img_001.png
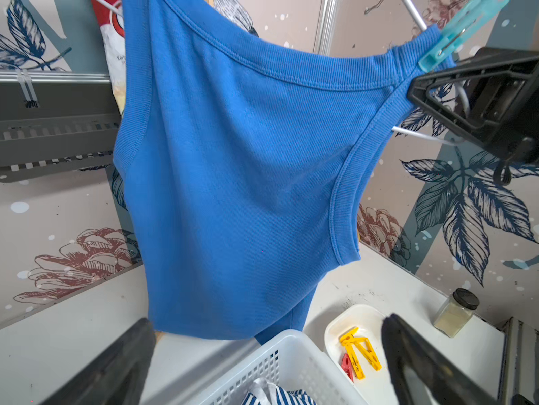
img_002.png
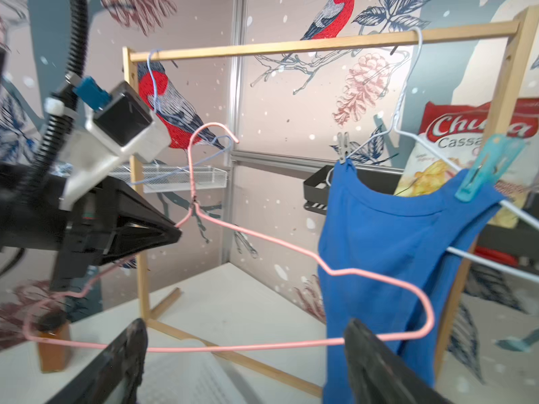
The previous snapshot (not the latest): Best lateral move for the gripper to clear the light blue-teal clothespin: left.
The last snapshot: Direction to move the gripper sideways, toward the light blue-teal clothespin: right.
